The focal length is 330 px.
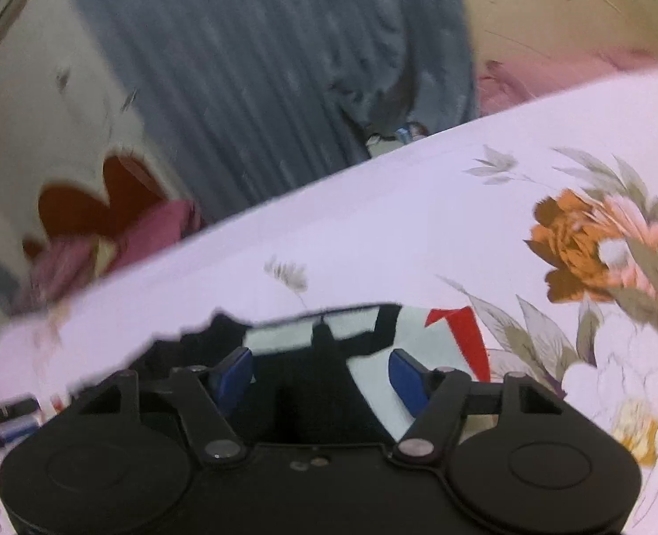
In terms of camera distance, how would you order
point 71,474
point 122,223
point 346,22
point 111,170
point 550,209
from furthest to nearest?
point 122,223 > point 111,170 > point 346,22 > point 550,209 > point 71,474

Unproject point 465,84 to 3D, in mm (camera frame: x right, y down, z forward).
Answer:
(510, -685, 1017)

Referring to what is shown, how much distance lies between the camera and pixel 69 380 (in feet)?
1.094

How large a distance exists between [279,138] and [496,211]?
122.8cm

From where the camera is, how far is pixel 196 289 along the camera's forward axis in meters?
0.344

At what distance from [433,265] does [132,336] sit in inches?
13.36

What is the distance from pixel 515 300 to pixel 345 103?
1204mm

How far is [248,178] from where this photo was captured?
4.663 feet

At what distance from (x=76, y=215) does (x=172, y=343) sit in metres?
1.787

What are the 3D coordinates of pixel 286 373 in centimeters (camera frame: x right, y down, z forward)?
(-2.9, 7.2, 21.6)

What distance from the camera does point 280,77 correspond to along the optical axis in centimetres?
113.9

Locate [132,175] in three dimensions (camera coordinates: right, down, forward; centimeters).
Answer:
(-97.2, -46.7, 137.9)

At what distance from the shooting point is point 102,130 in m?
1.243

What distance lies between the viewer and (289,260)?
0.309 m

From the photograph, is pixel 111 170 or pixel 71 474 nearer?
pixel 71 474

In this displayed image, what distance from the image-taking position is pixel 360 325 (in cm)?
21.6

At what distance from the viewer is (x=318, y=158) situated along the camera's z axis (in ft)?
4.532

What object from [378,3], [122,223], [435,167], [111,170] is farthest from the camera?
[122,223]

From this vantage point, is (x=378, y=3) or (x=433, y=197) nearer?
(x=433, y=197)

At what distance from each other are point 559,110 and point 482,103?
3.043 feet

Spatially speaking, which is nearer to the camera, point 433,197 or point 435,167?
point 433,197

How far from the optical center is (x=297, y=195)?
38.8 cm

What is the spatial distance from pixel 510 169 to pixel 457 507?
30.5 cm
